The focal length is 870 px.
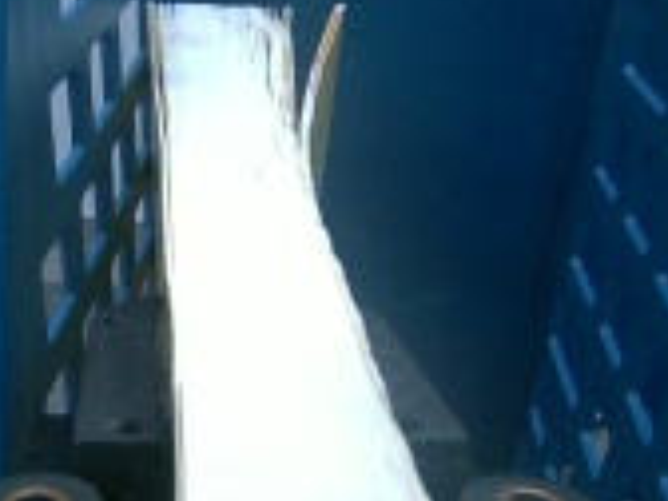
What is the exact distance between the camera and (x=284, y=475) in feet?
0.239

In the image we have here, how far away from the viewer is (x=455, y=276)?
0.198 meters

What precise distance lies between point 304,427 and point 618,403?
0.211 feet

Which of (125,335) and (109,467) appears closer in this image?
(109,467)

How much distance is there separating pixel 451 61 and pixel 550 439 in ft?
0.250

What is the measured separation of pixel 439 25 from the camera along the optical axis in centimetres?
17.4

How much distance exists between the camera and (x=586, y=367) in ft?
0.512

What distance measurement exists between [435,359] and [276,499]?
140 millimetres

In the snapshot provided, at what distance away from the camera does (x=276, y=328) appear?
0.286 feet

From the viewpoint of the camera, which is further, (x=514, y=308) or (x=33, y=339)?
(x=514, y=308)

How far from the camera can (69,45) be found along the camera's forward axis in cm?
10.9

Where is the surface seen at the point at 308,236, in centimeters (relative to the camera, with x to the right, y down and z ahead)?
(-0.3, -0.1, 9.9)

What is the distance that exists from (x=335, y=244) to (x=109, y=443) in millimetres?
123

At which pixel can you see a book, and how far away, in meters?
[272, 439], 0.076 meters

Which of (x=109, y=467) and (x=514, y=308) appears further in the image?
(x=514, y=308)

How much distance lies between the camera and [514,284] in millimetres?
197

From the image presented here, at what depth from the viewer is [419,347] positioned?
20.7 centimetres

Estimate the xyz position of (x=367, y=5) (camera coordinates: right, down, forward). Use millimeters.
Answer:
(5, -46, 172)
